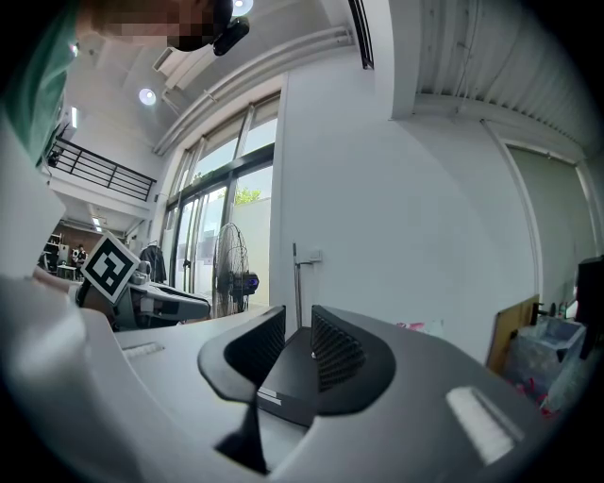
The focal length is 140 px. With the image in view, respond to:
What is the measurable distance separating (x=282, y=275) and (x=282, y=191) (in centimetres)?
69.2

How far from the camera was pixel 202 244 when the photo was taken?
1.961m

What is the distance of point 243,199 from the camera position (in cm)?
179.3

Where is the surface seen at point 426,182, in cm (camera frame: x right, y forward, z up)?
(87.3, 76.9, 37.6)

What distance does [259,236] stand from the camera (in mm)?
1549

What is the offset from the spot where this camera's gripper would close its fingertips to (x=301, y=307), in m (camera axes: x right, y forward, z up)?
(0.013, 0.794, -0.421)

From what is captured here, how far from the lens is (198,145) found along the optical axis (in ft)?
9.301

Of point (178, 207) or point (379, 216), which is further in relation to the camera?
point (178, 207)

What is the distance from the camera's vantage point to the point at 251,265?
150.6 cm

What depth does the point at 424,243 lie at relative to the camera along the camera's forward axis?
2.383 feet

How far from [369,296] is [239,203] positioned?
181.1cm

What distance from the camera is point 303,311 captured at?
0.929 meters

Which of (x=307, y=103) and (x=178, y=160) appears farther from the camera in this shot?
(x=178, y=160)

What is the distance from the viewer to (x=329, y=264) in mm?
932

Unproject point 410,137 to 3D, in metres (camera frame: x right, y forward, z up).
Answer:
(0.888, 0.849, 0.806)

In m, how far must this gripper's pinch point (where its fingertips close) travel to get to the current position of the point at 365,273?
0.858

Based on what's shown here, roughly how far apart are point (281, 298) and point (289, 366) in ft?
2.195

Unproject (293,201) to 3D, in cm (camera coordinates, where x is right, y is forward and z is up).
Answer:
(-5.3, 112.6, 28.3)

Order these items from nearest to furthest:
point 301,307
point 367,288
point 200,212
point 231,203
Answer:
point 367,288 → point 301,307 → point 231,203 → point 200,212

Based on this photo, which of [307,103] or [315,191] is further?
[307,103]

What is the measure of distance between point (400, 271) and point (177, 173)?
506.3 cm

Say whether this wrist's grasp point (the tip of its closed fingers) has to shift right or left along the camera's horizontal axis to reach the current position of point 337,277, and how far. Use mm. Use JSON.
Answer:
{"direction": "right", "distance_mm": 247}

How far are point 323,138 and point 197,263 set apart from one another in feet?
7.805

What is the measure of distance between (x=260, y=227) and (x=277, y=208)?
0.493 metres

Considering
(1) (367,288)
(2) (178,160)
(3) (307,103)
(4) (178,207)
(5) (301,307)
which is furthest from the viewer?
(2) (178,160)

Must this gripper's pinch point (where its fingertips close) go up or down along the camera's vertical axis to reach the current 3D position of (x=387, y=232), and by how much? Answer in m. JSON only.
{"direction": "up", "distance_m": 0.078}

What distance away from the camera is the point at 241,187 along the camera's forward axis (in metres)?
1.879
